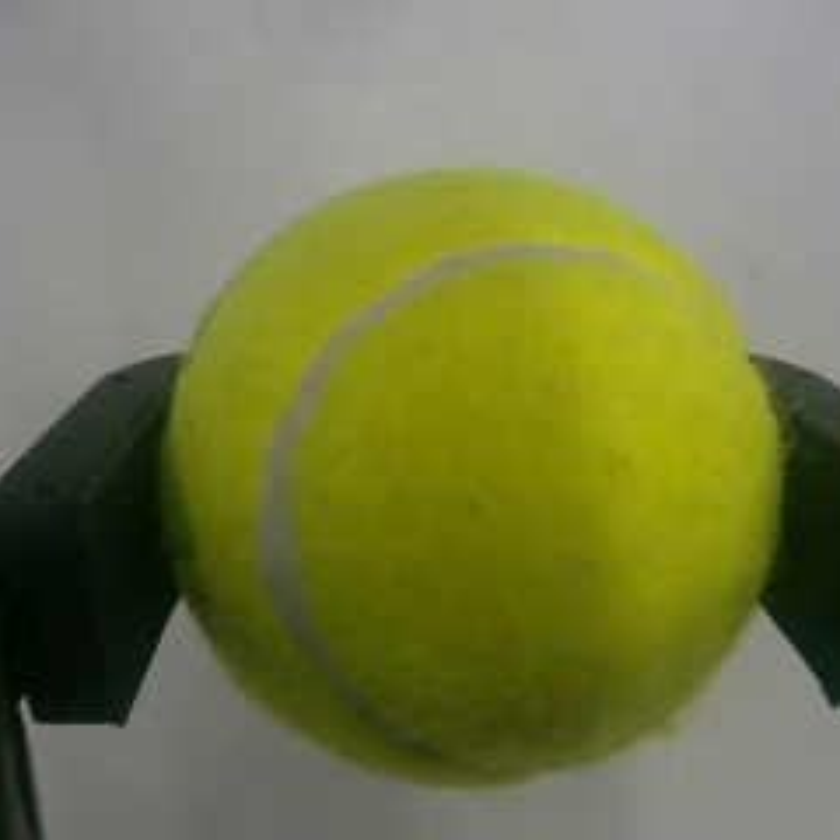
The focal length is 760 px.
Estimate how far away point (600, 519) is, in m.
0.067
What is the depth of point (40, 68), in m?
0.194
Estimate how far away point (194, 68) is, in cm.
19.1
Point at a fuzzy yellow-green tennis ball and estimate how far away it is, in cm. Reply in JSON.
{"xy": [474, 449], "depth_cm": 6.6}
